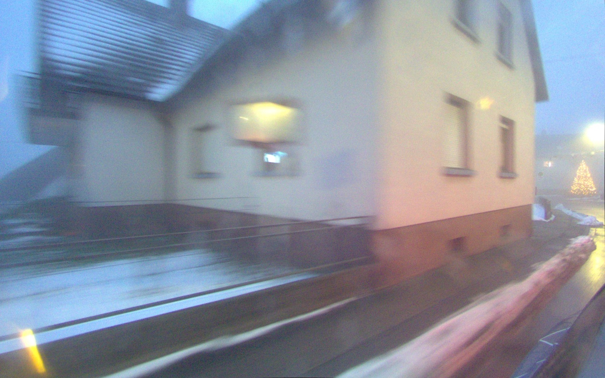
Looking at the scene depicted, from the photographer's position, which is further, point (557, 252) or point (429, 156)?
point (557, 252)

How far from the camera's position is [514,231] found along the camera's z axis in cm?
800

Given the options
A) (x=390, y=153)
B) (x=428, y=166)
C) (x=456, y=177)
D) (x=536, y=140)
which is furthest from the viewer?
(x=536, y=140)

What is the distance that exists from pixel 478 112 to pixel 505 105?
1.64m

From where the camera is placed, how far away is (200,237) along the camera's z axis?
8720 mm

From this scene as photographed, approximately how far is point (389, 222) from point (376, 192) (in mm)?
451

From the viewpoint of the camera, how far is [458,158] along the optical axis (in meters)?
6.23

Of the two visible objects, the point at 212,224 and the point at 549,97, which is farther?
the point at 549,97

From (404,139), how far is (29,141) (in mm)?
17563

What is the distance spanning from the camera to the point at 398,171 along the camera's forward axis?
456 cm

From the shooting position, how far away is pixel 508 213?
7.74 metres

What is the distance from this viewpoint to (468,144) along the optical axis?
20.9ft

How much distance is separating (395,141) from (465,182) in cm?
244

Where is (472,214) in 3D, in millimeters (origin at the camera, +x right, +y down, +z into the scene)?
(3488, 572, 6272)

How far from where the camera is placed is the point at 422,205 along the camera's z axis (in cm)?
498

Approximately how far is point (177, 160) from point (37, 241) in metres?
4.87

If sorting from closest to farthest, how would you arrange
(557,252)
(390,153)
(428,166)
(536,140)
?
(390,153) < (428,166) < (557,252) < (536,140)

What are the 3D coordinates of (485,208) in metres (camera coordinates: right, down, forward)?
(3.99, 0.47, 6.68)

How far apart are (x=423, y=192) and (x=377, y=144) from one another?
1285 mm

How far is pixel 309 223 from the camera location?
5.50 metres

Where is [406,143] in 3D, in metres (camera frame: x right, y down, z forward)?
(1.62, -0.61, 4.71)

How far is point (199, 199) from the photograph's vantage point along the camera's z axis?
9080mm

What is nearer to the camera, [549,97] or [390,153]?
[390,153]
